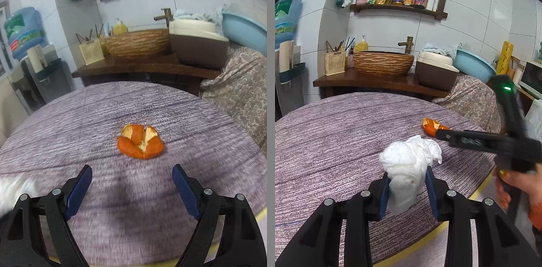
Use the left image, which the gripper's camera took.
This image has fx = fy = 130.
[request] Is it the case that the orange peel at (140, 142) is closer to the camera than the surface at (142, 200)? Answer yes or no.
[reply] no
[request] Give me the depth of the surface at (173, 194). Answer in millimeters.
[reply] about 135 mm
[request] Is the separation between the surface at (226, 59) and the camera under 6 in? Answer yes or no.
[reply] no
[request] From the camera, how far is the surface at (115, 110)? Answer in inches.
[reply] about 10 in
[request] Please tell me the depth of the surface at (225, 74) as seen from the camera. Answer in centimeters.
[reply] about 33 cm
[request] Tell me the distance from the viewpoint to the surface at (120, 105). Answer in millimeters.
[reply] about 272 mm
